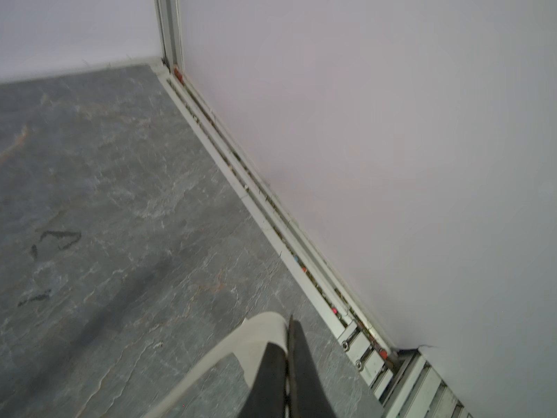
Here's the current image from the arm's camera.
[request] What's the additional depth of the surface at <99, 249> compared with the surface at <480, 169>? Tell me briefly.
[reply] by 111 millimeters
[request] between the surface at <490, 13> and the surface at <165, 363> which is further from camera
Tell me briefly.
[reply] The surface at <165, 363>, it's more distant.
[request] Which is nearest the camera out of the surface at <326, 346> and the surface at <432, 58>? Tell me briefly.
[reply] The surface at <432, 58>.
